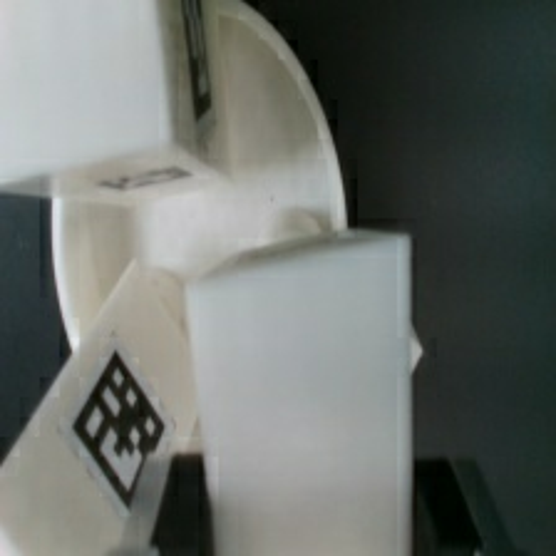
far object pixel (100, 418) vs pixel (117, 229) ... pixel (117, 229)
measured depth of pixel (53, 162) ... 2.7 in
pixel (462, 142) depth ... 6.1 in
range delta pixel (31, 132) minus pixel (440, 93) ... -3.3 in
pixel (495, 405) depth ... 6.9 in
